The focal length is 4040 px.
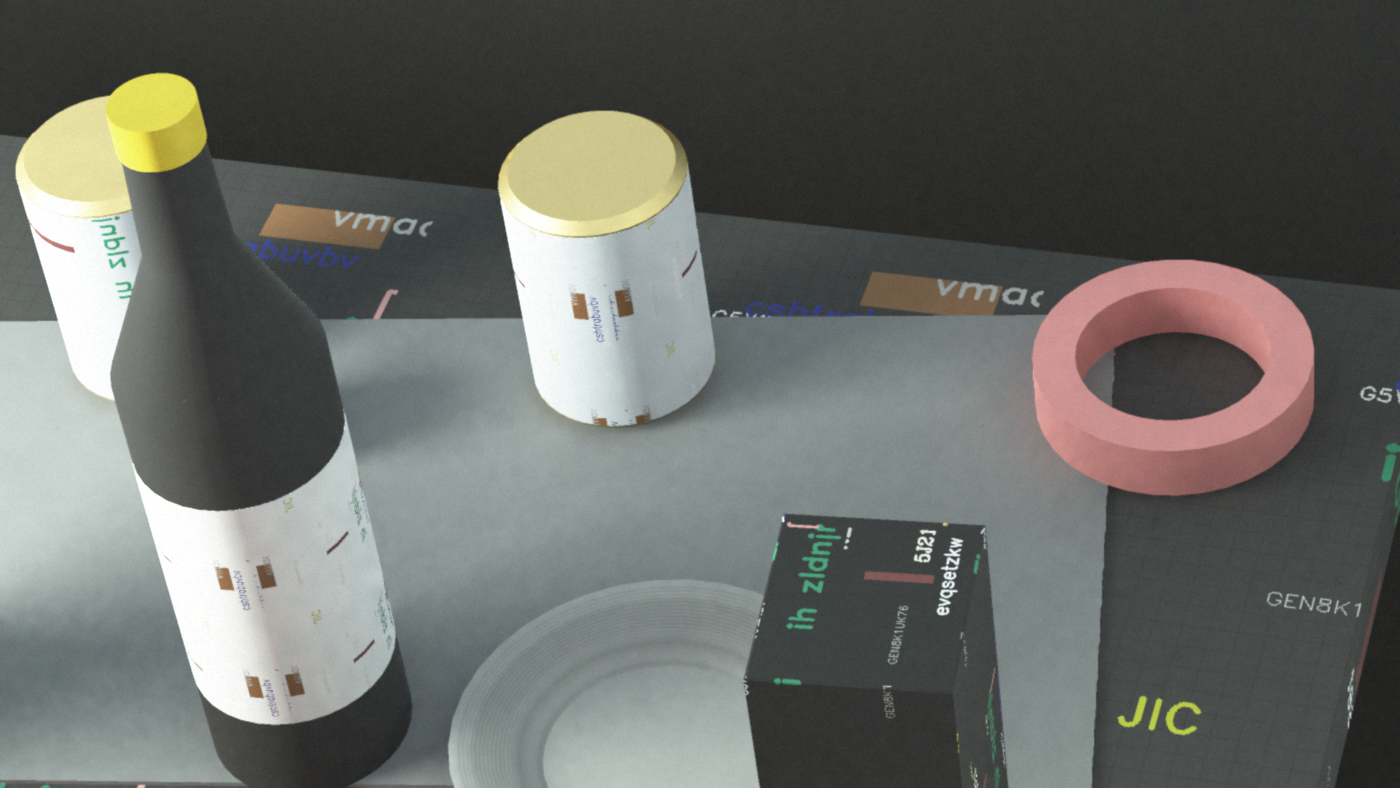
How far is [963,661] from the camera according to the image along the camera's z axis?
4.106ft

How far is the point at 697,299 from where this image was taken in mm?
1598

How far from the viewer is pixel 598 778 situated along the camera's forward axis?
1479 millimetres

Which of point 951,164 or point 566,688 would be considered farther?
point 951,164

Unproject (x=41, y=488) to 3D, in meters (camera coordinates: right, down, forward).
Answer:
(-0.266, 0.038, 1.631)

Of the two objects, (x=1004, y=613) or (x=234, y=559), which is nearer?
(x=234, y=559)

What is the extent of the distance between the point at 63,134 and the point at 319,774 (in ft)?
0.98

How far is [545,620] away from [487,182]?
0.62 m

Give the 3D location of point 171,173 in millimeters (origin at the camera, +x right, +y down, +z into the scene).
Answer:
(-173, -72, 1319)

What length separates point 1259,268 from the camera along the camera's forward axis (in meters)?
2.00

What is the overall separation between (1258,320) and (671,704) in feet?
0.94

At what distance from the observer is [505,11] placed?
6.651ft

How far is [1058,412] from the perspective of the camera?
5.129ft

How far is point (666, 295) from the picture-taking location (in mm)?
1577

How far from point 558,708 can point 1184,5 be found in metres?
0.57

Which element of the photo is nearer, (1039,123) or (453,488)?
(453,488)

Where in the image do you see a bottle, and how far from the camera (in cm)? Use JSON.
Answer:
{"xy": [248, 474], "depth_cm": 138.2}

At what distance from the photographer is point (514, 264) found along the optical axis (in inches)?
62.49
